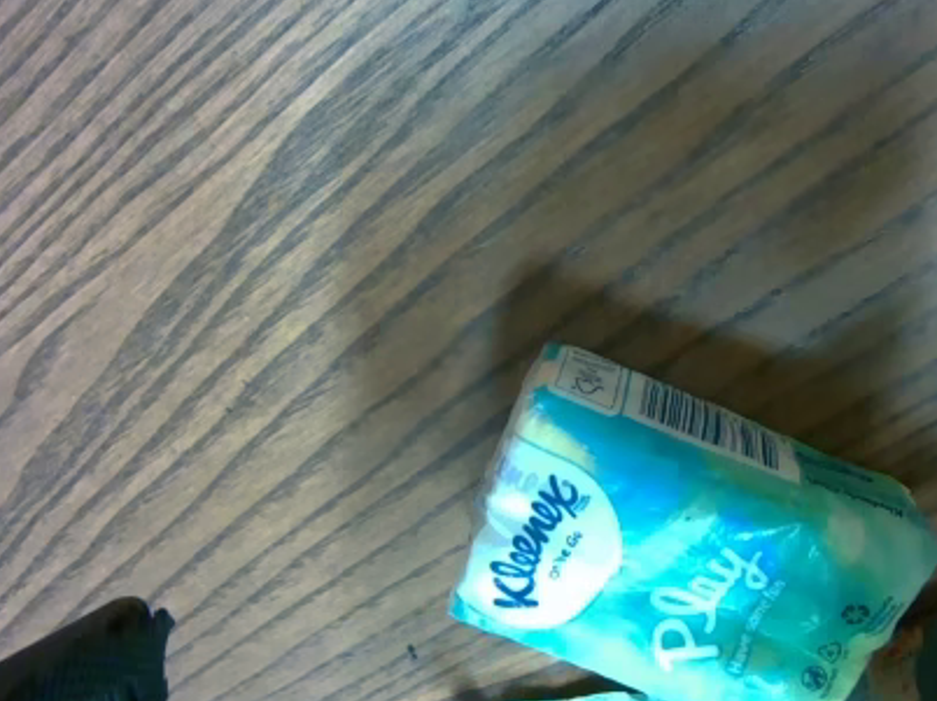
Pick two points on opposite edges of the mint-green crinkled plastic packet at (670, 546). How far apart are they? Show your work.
Real size ≈ 6.9 cm
Edges: (491, 472), (887, 637)
Apparent size = √((887 − 491)² + (637 − 472)²) = 429 px
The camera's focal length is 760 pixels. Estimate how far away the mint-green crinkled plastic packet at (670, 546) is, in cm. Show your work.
Depth = focal length × real size ÷ apparent size = 760 × 6.9 ÷ 429 = 12.2 cm
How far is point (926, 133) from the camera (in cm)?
12.3
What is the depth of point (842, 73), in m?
0.121
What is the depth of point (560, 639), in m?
0.132
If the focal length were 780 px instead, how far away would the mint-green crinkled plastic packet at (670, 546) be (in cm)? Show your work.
Depth = focal length × real size ÷ apparent size = 780 × 6.9 ÷ 429 = 12.5 cm
